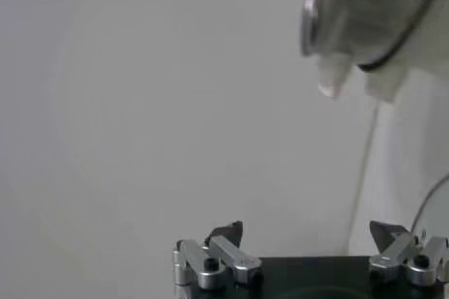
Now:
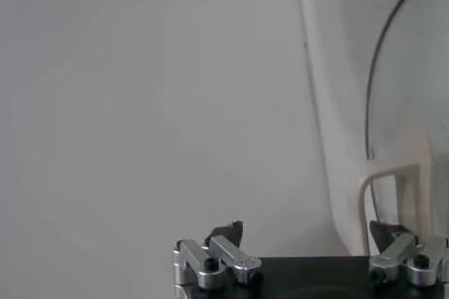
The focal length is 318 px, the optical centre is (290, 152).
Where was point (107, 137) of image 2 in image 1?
[200, 129]
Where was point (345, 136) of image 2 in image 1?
[391, 199]
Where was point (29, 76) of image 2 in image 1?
[161, 63]
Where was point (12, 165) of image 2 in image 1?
[119, 124]
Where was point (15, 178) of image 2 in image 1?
[118, 135]
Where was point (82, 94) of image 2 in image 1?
[195, 90]
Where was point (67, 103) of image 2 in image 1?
[181, 92]
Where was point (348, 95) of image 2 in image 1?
[407, 176]
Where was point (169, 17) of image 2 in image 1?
[283, 56]
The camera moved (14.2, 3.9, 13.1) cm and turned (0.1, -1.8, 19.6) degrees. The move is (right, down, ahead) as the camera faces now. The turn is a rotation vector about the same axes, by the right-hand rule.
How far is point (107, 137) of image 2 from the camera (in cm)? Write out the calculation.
Same point in image 1: (200, 129)
Lens distortion: small
Without the rotation = (200, 129) rotated by (-0.1, 1.8, -19.6) degrees = (208, 159)
Parallax in x = 208 - 107 = 101 px
Pixels from centre = 208 - 290 = -82 px
Depth = (focal length * move right - pixels from centre * move ahead) / parallax = (318 * 14.2 - (-82) * 13.1) / 101 = (4515.6 - (-1074.2)) / 101 = 5589.8 / 101 = 55.3 cm
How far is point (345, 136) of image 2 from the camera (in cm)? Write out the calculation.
Same point in image 1: (391, 199)
Lens distortion: small
Without the rotation = (391, 199) rotated by (-0.1, 1.8, -19.6) degrees = (412, 161)
Parallax in x = 412 - 345 = 67 px
Pixels from centre = 412 - 290 = 122 px
Depth = (focal length * move right - pixels from centre * move ahead) / parallax = (318 * 14.2 - 122 * 13.1) / 67 = (4515.6 - 1598.2) / 67 = 2917.4 / 67 = 43.5 cm
